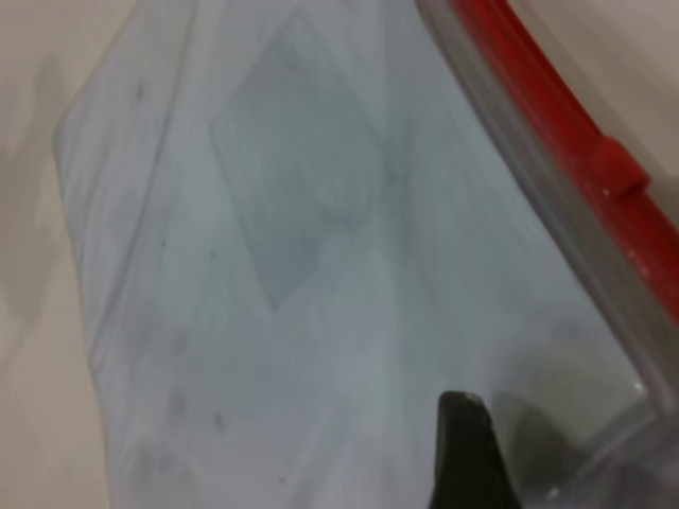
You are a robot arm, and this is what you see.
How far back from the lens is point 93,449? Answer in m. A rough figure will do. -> Approximately 0.28m.
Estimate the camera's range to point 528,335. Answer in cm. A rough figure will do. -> It's 15cm away.
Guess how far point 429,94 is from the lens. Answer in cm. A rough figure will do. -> The depth is 18cm.
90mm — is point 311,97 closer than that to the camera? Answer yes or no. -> no
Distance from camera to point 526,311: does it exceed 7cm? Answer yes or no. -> yes
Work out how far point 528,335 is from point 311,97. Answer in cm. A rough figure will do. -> Roughly 11cm in a straight line.
